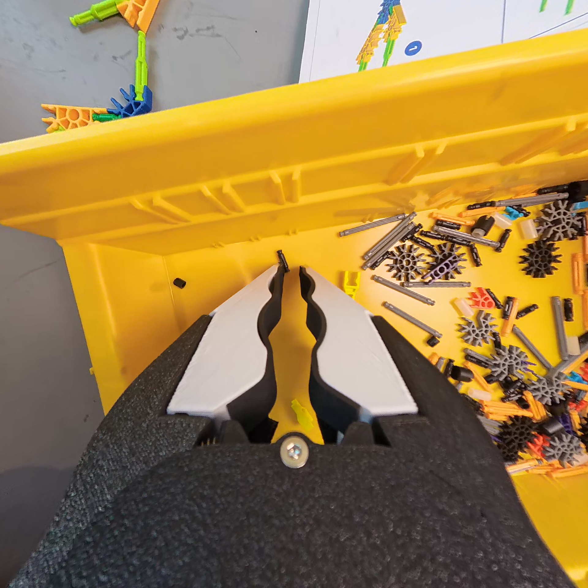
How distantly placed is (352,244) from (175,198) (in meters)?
0.103

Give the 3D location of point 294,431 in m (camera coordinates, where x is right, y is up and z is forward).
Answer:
(0.001, -0.091, 0.164)

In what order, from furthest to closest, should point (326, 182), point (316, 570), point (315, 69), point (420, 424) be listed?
point (315, 69) > point (326, 182) > point (420, 424) > point (316, 570)

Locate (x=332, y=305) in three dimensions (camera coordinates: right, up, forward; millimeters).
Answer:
(16, -5, 103)

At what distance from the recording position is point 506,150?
0.293 feet

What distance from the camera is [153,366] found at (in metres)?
0.075

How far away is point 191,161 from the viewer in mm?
66

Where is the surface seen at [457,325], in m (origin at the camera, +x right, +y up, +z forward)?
(0.103, -0.020, 0.156)

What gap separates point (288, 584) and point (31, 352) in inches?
8.67

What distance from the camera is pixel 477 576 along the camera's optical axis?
0.037 meters

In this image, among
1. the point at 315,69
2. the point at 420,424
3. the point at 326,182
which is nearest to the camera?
the point at 420,424

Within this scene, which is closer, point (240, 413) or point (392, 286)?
point (240, 413)

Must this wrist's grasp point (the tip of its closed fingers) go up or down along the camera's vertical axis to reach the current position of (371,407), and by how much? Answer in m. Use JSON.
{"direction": "down", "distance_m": 0.044}

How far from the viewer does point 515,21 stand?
0.091 metres

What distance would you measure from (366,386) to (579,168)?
0.150m

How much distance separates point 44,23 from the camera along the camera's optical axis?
0.146m

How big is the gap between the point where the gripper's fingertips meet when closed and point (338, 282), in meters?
0.029

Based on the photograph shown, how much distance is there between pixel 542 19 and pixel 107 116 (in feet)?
0.676

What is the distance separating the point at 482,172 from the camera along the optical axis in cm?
10.2

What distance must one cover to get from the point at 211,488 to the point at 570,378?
21.8 cm

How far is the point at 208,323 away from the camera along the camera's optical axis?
0.302 feet

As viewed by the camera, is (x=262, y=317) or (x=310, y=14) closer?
(x=262, y=317)

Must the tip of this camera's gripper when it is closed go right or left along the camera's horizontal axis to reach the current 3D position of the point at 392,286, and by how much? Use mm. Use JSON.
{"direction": "right", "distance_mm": 61}

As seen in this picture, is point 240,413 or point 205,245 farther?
point 205,245

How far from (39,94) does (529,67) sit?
239mm

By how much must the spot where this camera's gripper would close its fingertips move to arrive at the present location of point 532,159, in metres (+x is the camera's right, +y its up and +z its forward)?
(0.096, 0.040, -0.053)

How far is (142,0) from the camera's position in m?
0.141
